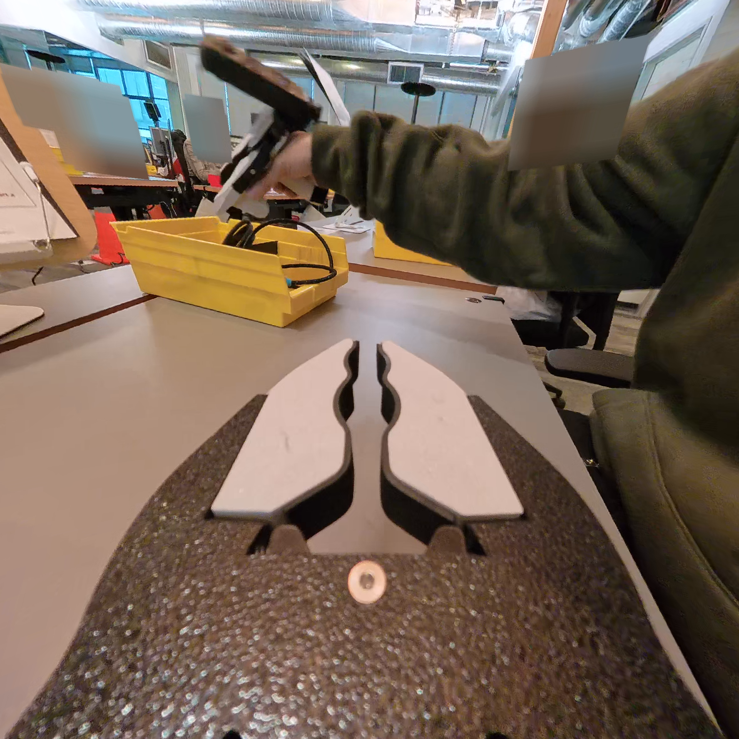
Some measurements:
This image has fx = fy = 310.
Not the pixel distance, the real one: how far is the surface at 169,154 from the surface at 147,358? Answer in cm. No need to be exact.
481 cm
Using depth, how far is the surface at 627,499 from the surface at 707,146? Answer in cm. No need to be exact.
30 cm
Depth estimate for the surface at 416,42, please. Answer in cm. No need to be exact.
458 cm
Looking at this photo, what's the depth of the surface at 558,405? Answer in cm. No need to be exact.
159 cm
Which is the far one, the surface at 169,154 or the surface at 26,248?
the surface at 169,154
